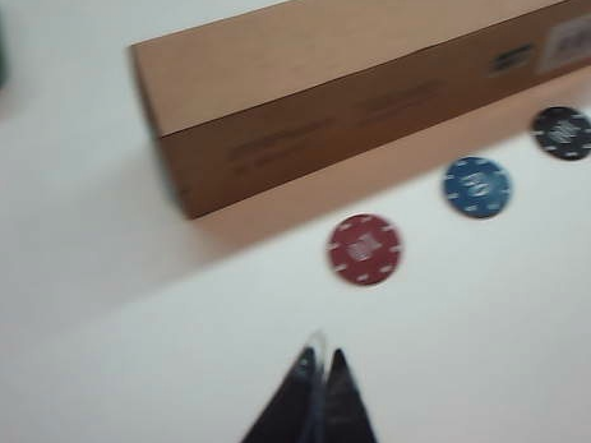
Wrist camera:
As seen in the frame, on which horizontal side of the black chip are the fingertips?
Left
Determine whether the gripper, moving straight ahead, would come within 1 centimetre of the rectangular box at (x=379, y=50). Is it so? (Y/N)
N
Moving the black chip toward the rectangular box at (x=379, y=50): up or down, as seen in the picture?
Up
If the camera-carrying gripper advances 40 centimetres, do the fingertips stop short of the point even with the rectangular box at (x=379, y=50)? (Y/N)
N
